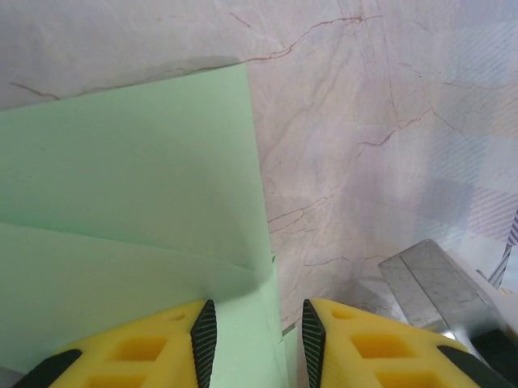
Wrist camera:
How far do I need to slide sideways to line up with the green paper near <122, 179> in metres? Return JSON. Count right as positive. -> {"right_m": -0.029}
What is the vertical displacement of the green paper near <122, 179> from the gripper axis in the end effector's frame in metres? Return JSON. Positive means down. -> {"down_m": -0.046}
